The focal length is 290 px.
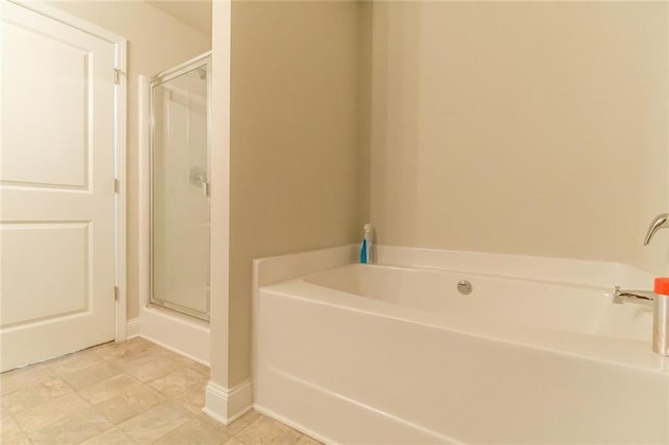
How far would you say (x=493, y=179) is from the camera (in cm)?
145

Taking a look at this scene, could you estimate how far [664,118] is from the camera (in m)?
1.06

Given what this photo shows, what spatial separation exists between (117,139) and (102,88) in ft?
0.98

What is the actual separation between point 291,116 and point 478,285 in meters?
1.18

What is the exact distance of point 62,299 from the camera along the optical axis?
1.62 metres

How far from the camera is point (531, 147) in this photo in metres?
1.36

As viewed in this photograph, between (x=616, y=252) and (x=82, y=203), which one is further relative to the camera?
(x=82, y=203)

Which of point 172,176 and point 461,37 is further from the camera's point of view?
point 172,176

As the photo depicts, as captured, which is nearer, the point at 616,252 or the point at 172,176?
the point at 616,252

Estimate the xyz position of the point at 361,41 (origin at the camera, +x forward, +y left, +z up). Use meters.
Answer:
(1.82, -0.17, 1.12)

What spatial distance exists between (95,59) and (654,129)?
274 cm

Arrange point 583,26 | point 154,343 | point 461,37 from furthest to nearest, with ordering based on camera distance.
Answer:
point 154,343 → point 461,37 → point 583,26

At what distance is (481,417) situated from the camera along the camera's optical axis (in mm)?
726

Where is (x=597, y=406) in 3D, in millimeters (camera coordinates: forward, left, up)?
(606, -544, -382)

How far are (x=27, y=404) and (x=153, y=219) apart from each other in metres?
1.08

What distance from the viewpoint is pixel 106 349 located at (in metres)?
1.70

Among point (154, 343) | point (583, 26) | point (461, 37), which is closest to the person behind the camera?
point (583, 26)

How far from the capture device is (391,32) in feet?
5.66

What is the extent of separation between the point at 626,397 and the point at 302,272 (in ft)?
3.59

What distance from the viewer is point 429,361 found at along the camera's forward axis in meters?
0.79

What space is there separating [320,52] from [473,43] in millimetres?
774

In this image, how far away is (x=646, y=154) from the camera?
3.70ft

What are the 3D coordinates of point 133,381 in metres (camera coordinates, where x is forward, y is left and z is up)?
(1.34, 0.92, -0.73)
